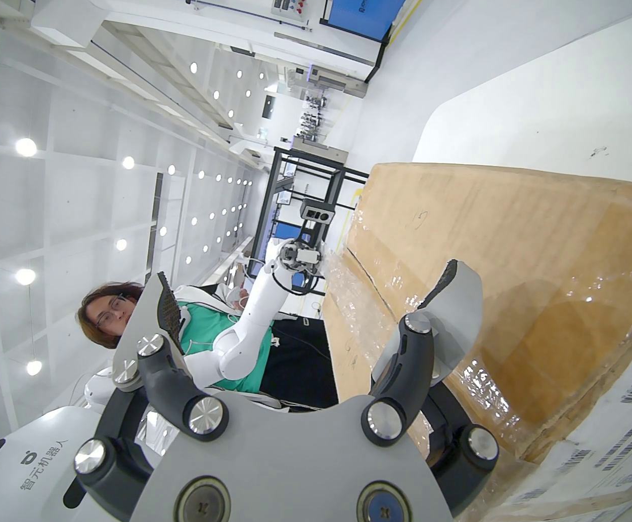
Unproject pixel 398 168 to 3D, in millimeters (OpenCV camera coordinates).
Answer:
(85, -96, 255)

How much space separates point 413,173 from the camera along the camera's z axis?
223 mm

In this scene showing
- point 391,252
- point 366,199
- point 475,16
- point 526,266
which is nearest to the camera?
point 526,266

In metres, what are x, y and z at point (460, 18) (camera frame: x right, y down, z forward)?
(1.143, -1.890, 1.731)

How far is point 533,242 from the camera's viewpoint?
0.107 metres

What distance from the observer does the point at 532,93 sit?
0.285 metres

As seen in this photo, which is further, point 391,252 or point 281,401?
point 281,401

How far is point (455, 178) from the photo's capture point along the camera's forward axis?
16.5 centimetres

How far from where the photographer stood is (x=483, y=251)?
0.434 feet

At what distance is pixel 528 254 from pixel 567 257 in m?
0.016

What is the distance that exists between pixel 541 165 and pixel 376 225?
7.74 inches

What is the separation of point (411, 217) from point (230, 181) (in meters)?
6.875

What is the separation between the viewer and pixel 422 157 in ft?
1.769

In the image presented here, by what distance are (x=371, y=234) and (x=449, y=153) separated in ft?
0.967

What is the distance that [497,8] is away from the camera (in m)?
1.316

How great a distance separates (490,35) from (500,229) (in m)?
2.110

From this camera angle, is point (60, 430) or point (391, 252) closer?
point (391, 252)

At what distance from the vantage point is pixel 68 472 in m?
0.289

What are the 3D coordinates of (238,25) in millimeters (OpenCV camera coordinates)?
(-1010, -3046, 2881)

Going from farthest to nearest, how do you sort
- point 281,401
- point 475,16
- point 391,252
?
point 475,16 > point 281,401 > point 391,252

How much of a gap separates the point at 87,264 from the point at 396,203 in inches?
188.05

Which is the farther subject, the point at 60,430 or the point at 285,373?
the point at 285,373

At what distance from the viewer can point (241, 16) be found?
2.842 meters
